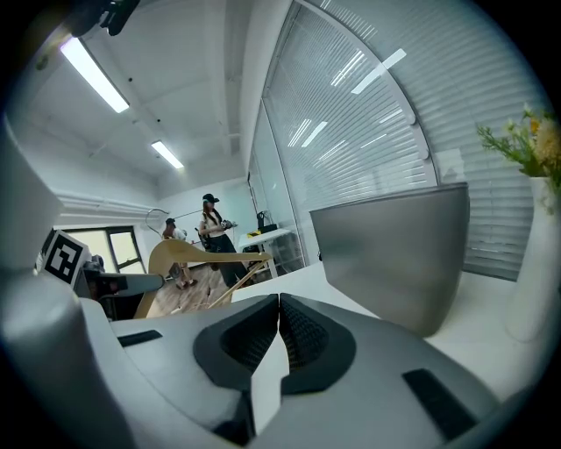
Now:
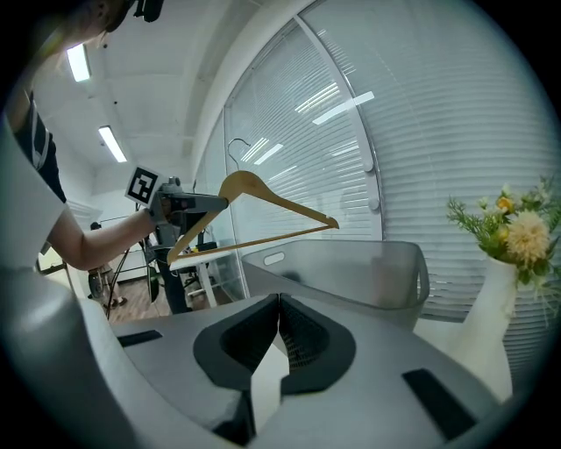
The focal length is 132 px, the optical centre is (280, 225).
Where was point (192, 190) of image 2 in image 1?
[246, 183]
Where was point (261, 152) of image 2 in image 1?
[307, 133]
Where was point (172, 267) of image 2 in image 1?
[237, 251]
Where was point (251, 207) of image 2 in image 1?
[307, 187]
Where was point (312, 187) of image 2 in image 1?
[365, 154]
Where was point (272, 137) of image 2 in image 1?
[314, 116]
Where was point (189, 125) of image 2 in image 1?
[233, 124]
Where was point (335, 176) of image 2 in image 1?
[385, 140]
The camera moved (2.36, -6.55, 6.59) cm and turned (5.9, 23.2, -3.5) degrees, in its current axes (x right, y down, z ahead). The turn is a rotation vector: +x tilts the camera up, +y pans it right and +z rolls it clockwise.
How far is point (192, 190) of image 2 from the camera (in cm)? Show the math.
Same point in image 1: (246, 183)
Lens distortion: too large to triangulate
Estimated depth ≈ 363.7 cm
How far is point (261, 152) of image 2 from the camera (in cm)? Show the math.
Same point in image 1: (307, 133)
Lens distortion: too large to triangulate
Estimated depth ≈ 71.6 cm
